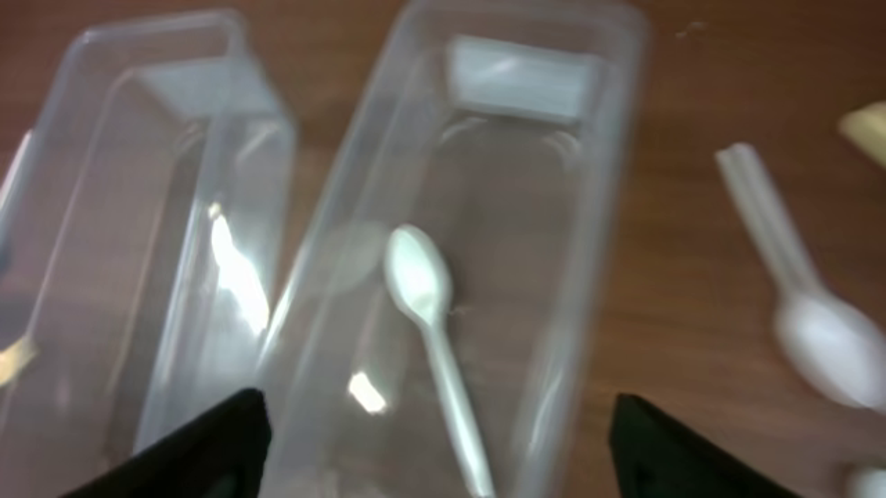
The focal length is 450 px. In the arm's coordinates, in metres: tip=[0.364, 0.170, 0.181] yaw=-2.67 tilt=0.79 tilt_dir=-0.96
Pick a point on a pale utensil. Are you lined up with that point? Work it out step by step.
Pale utensil: pixel (420, 285)
Spot straight below the gripper: (482, 413)
Error right in the picture ≈ -0.037 m
Error up in the picture ≈ 0.076 m
Picture right, in the arm's axes = (cos(yaw), sin(yaw)) = (cos(-2.67), sin(-2.67)) = (-0.891, -0.454)
Picture up, in the arm's axes = (-sin(yaw), cos(yaw)) = (0.454, -0.891)
Move = error right * picture right + error up * picture up = -0.037 * (-0.891, -0.454) + 0.076 * (0.454, -0.891) = (0.067, -0.051) m
New position = tip + move = (0.364, 0.170) + (0.067, -0.051) = (0.431, 0.119) m
Length of the move = sqrt(0.067^2 + (-0.051)^2) = 0.084 m
Lined up (within 0.02 m)? 0.084 >= 0.02, so no
